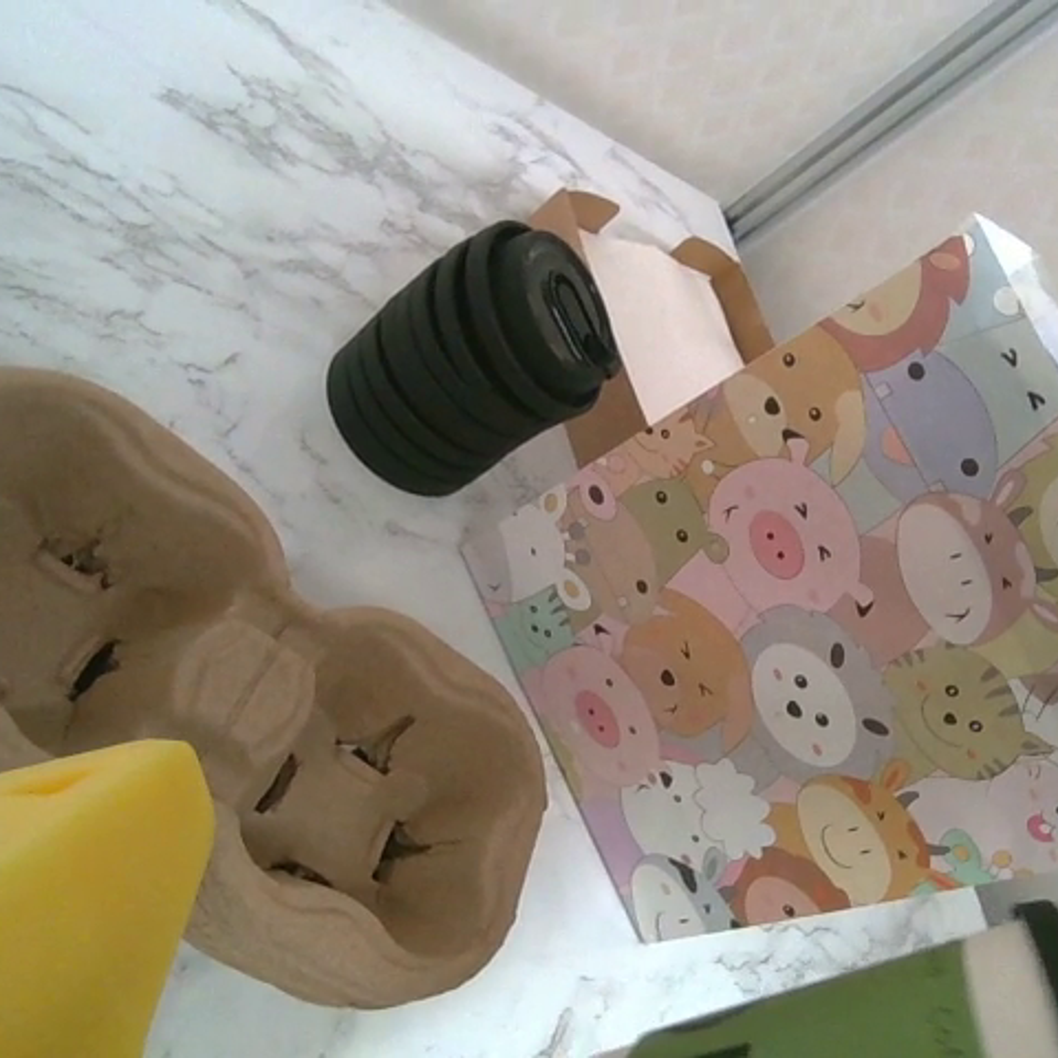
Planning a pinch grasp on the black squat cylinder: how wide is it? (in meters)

0.083 m

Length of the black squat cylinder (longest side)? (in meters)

0.135 m

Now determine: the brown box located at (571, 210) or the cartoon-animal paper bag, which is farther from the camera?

the brown box

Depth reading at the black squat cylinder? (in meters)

0.344 m

